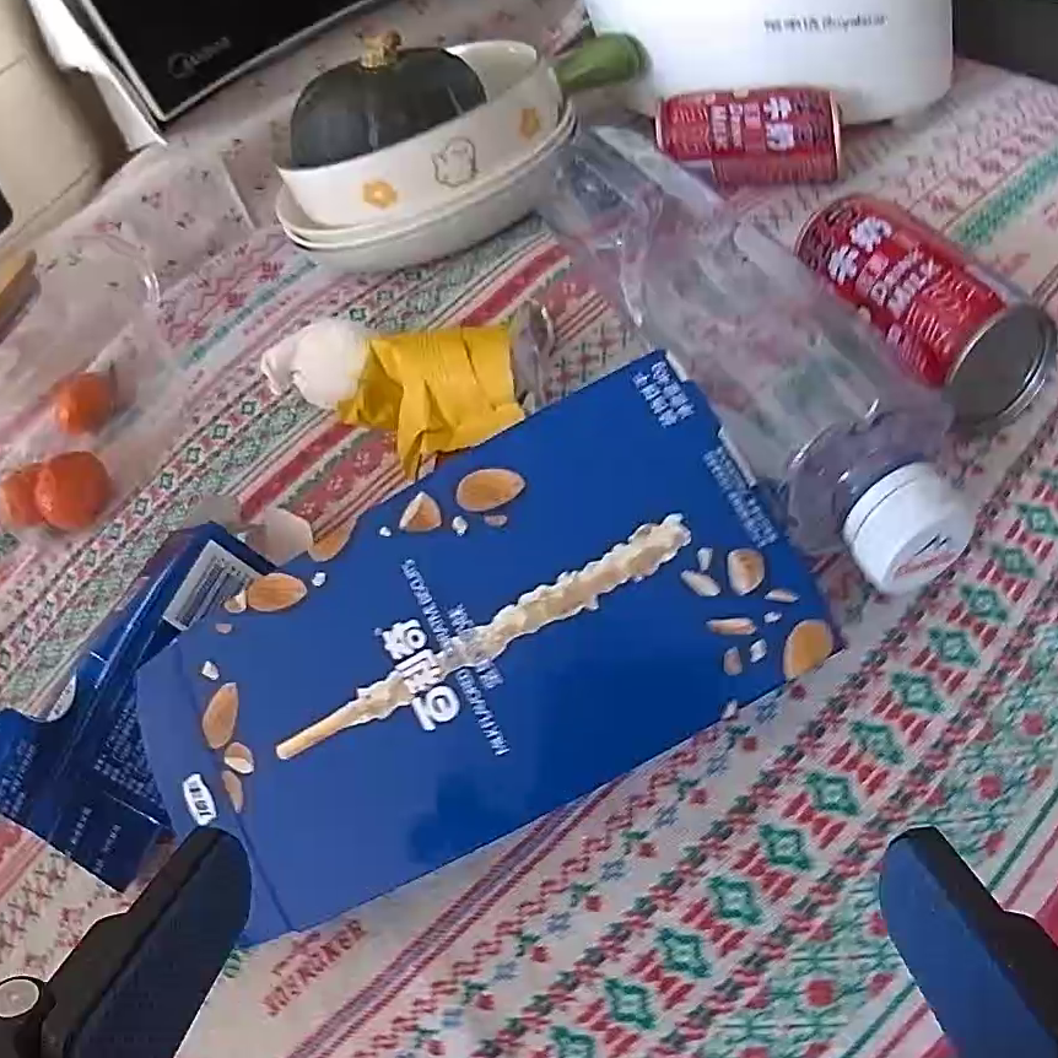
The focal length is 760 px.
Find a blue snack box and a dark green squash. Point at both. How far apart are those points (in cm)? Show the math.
Blue snack box: at (589, 584), depth ≈ 18.2 cm
Dark green squash: at (371, 103), depth ≈ 28.0 cm
Gap across the image ≈ 24.7 cm
Depth gap = 28.0 - 18.2 = 9.8 cm
Distance = √(gap across the image² + depth gap²) = √(24.7² + 9.8²) = 26.6 cm
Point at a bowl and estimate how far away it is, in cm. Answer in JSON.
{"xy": [432, 169], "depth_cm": 29.9}
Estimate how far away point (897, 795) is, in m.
0.175
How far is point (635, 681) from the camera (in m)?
0.178
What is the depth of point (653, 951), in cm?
17.2
